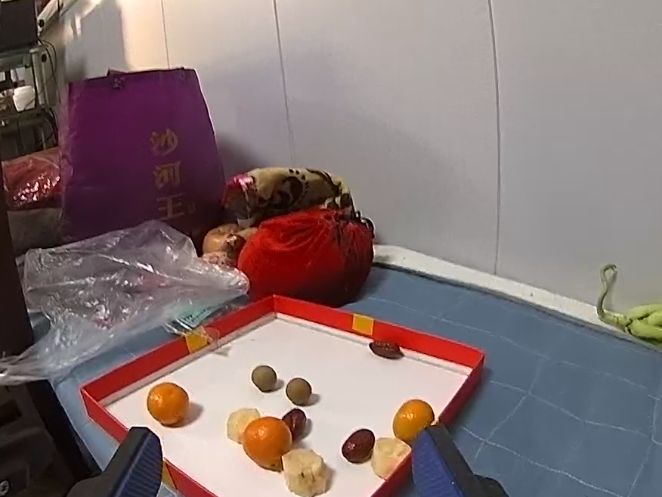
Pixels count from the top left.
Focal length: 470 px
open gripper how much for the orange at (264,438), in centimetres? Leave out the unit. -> 3.2
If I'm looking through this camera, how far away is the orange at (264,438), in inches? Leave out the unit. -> 12.0
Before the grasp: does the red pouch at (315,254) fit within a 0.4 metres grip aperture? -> yes
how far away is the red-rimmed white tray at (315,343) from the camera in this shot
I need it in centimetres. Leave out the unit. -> 48.0
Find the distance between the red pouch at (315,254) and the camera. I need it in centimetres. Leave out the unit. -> 53.4
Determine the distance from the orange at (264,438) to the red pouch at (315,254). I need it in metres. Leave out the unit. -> 0.278
